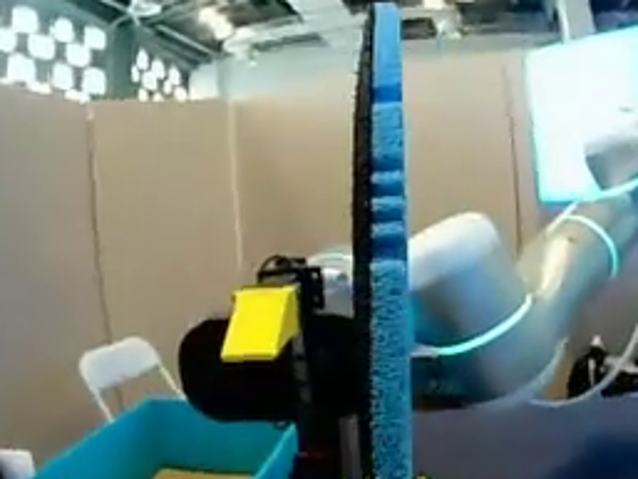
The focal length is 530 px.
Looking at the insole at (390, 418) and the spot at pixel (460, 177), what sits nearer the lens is the insole at (390, 418).
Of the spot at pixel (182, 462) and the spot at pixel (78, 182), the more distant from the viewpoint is the spot at pixel (78, 182).
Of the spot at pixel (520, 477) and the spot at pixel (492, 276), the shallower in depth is the spot at pixel (492, 276).
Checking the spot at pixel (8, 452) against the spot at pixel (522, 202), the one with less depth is the spot at pixel (8, 452).
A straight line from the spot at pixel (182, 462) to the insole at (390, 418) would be 88.0 centimeters long.
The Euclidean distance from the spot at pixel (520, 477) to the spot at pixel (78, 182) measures 230.2 centimeters.
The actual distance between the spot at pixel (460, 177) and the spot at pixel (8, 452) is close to 214.6 centimeters.
